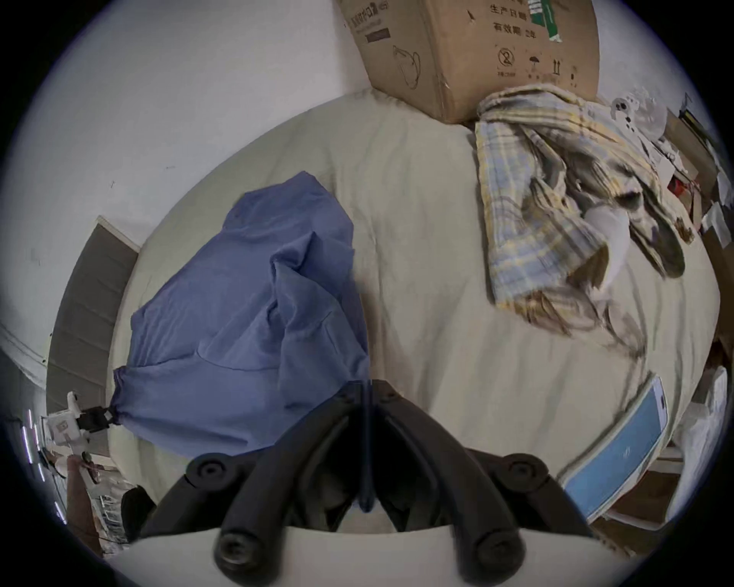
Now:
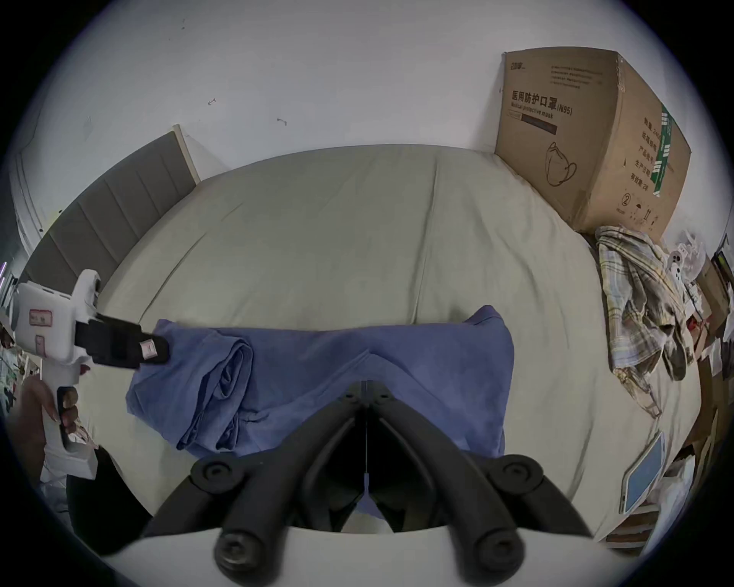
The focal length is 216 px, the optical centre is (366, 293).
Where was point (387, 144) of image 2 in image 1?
[262, 135]
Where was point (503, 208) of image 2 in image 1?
[340, 146]
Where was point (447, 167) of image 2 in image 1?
[301, 132]
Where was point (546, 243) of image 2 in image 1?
[385, 159]
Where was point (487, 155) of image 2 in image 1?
[359, 93]
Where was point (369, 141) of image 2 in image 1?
[247, 141]
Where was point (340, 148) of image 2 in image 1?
[224, 162]
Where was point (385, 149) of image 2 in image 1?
[258, 142]
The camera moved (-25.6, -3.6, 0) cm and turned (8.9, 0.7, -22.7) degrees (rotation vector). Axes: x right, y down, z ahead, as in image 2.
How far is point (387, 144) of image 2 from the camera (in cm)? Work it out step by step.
Same point in image 1: (262, 135)
Lens distortion: too large to triangulate
Depth: about 75.9 cm
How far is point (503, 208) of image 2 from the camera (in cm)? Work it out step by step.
Same point in image 1: (340, 146)
Lens distortion: too large to triangulate
Depth: about 39.6 cm
